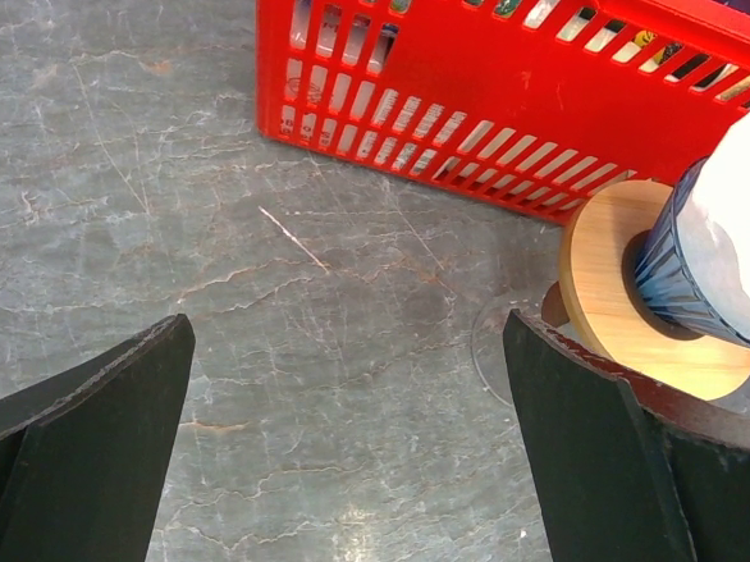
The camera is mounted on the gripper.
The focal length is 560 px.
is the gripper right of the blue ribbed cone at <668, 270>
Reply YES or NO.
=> NO
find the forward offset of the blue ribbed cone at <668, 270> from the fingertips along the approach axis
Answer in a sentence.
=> Along the gripper's pointing direction, the blue ribbed cone at <668, 270> lies ahead of the fingertips by 6.9 cm.
